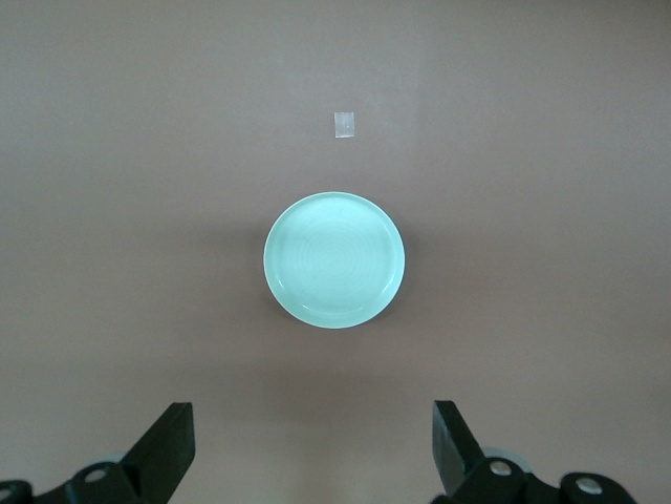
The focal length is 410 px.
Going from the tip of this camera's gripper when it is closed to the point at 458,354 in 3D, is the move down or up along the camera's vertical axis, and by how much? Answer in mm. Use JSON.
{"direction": "down", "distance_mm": 78}

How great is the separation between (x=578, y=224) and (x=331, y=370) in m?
0.390

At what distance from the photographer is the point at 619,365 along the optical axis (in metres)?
0.587

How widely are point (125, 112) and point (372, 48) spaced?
1.029ft

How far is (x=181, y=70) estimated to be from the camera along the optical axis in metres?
0.488

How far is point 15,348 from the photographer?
22.52 inches

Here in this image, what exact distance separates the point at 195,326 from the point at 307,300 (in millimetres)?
162

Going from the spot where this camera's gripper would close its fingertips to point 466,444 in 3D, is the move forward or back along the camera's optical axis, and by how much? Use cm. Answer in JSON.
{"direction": "back", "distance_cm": 4.8}

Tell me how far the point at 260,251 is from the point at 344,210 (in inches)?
4.90

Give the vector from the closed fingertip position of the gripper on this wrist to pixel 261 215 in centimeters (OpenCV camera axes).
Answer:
(-9.1, -11.5, 36.7)

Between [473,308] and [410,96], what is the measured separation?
294 mm

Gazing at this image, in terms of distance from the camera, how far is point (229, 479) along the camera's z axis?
62.5 cm

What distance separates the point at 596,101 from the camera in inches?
19.65

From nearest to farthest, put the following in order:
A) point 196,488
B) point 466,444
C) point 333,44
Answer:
1. point 466,444
2. point 333,44
3. point 196,488

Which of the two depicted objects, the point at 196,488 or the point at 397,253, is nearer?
the point at 397,253

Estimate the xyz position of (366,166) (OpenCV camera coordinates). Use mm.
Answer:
(35, -115, 518)

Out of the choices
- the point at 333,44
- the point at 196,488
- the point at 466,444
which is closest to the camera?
the point at 466,444

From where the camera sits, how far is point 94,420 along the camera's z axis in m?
0.600

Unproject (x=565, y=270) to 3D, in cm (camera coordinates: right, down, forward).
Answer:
(30.9, 1.9, 55.0)

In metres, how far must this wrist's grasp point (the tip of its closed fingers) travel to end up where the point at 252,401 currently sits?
0.471

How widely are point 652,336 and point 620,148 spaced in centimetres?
27.5

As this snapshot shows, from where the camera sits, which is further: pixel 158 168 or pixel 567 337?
pixel 567 337

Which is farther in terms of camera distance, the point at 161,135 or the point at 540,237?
the point at 540,237

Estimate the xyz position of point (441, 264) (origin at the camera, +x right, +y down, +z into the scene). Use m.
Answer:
(0.139, 0.010, 0.549)

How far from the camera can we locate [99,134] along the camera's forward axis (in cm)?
50.5

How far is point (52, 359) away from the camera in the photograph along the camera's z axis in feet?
1.892

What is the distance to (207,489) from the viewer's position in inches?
24.76
